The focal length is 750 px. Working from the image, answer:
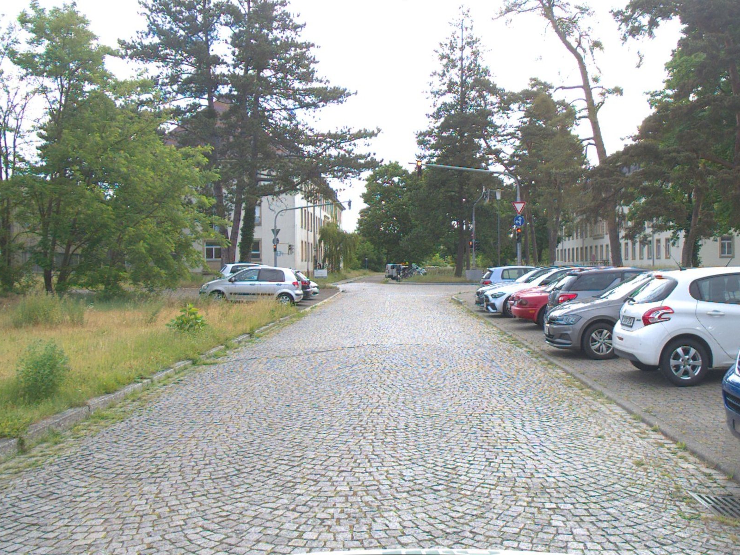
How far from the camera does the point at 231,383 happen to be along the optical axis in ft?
33.7

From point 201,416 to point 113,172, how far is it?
65.3 feet

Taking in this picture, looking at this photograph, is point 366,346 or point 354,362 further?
point 366,346

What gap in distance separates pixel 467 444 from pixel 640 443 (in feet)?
5.37

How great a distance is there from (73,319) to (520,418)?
14101 mm

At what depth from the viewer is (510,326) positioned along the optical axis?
18922mm

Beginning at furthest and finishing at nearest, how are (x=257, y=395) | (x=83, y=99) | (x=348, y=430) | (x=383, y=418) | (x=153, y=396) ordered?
1. (x=83, y=99)
2. (x=153, y=396)
3. (x=257, y=395)
4. (x=383, y=418)
5. (x=348, y=430)

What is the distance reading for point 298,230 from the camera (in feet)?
260

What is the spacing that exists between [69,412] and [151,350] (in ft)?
14.5

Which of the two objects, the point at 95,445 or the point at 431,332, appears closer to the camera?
the point at 95,445

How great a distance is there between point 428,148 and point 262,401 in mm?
62107

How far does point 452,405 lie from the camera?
8.08 metres

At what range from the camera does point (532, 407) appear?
26.3ft

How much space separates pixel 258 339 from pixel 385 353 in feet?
15.4

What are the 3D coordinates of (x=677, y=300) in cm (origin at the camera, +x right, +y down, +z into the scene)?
(404, 29, 967)

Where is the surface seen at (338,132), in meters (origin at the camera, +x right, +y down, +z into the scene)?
(-2.03, -8.82, 47.86)

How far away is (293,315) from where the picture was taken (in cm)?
2419

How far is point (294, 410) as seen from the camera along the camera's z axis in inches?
313

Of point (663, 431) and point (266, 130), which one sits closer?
point (663, 431)

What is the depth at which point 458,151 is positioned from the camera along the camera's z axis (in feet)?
229

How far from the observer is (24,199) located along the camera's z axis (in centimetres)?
2356

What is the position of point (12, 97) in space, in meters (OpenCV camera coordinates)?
(-11.91, -5.72, 25.44)

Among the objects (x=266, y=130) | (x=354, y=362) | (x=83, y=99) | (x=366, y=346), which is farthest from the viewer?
(x=266, y=130)
